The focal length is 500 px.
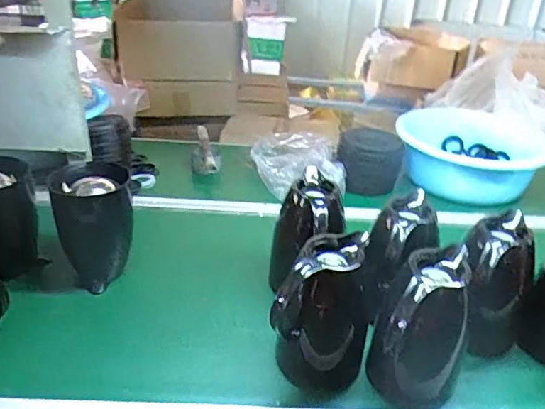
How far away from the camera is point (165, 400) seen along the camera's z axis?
671mm

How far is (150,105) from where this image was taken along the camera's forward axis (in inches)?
66.69

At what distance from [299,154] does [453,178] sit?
37.9 centimetres

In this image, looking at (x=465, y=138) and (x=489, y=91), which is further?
(x=489, y=91)

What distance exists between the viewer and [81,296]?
841 mm

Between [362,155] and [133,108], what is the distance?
91.0 cm

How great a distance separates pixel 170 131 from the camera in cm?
191.2

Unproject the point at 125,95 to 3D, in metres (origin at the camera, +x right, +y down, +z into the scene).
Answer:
(-0.505, -0.375, 1.723)

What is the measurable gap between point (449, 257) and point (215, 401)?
0.369 m

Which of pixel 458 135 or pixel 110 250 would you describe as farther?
pixel 458 135

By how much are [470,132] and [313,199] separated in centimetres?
80.7

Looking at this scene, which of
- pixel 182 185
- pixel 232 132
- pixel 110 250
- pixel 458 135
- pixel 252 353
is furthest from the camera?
pixel 232 132

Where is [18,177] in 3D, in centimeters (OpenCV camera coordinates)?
(-40.1, -4.3, 79.0)

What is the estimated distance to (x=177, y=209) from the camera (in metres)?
1.115

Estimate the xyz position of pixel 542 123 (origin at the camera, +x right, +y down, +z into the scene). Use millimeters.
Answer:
(1005, -300, 1856)

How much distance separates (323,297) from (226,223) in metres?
0.462

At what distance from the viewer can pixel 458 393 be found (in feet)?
2.352

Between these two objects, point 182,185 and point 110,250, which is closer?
point 110,250

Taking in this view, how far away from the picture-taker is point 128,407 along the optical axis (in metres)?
0.658

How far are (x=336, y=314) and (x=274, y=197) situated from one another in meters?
0.494

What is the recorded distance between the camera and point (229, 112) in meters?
1.837

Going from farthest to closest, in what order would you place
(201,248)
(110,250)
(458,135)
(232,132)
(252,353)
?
(232,132), (458,135), (201,248), (110,250), (252,353)

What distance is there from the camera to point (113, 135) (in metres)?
1.133
